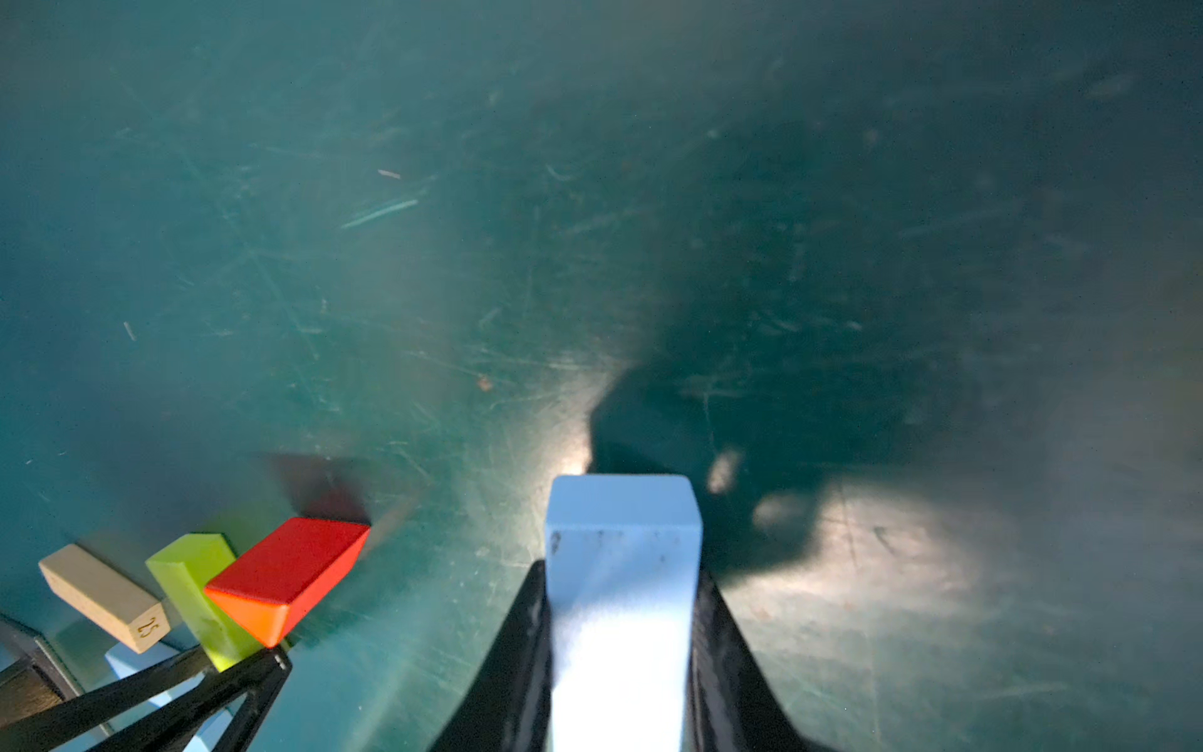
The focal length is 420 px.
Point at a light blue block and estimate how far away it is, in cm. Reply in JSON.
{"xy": [624, 523], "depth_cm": 7.5}
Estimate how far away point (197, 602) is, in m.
0.158
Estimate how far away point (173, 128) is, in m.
0.103
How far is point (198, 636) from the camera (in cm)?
16.6
